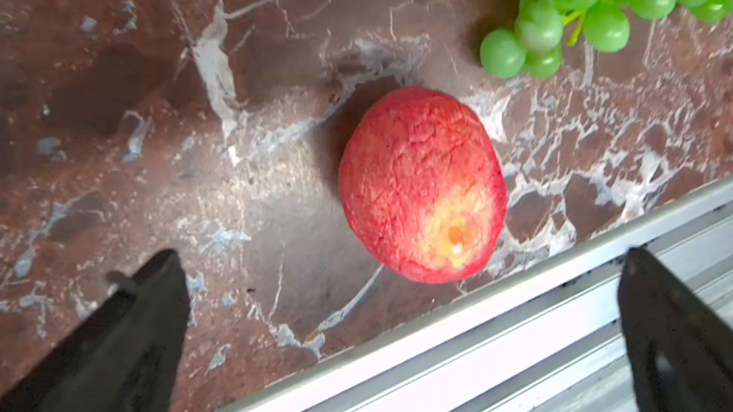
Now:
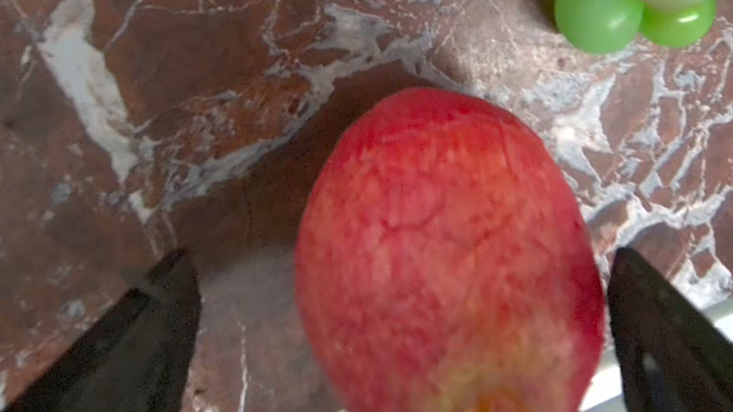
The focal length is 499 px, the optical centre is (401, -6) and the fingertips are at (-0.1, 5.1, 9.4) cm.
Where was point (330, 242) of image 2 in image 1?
[376, 152]
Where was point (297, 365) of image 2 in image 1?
[315, 274]
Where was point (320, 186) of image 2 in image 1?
[359, 134]
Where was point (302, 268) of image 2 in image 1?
[352, 171]
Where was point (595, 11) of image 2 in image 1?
[501, 53]
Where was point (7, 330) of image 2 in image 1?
[136, 235]
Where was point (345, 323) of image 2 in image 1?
[387, 187]
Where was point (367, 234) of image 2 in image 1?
[398, 145]
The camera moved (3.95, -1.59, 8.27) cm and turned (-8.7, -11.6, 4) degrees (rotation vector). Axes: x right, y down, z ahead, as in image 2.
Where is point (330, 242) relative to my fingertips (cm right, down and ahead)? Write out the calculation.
Match in image 1: (376, 152)
Lens distortion: small
With the camera's turn undone = (376, 152) rotated by (8.7, 11.6, -4) degrees = (485, 71)
Disparity in y = 71 − 242 = -171 px
Pixels from centre = 71 − (-6) = 77 px
Depth = (focal length × move down − pixels from centre × move ahead) / disparity = (499 × (-1.59) − 77 × 8.27) / (-171) = (-793.41 − 636.79) / (-171) = -1430.2 / (-171) = 8.4 cm
Right of the camera ≈ -1.2 cm
Down from the camera ≈ 3.9 cm
From the fingertips = (right, down, depth) − fingertips = (-1.2, 3.9, 8.4) − (-0.1, 5.1, 9.4) = (-1.1, -1.2, -1.0) cm
Between the fingers? maybe
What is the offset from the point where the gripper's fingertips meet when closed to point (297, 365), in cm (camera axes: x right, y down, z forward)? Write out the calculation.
Match in image 1: (315, 274)
Lens distortion: small
With the camera's turn undone = (315, 274) rotated by (8.7, 11.6, -4) degrees = (435, 181)
Disparity in y = 181 − 365 = -184 px
Pixels from centre = 181 − (-6) = 187 px
Depth = (focal length × move down − pixels from centre × move ahead) / disparity = (499 × (-1.59) − 187 × 8.27) / (-184) = (-793.41 − 1546.49) / (-184) = -2339.9 / (-184) = 12.7 cm
Right of the camera ≈ -2.7 cm
Down from the camera ≈ 8.9 cm
From the fingertips = (right, down, depth) − fingertips = (-2.7, 8.9, 12.7) − (-0.1, 5.1, 9.4) = (-2.6, 3.8, 3.3) cm
Between the fingers? no
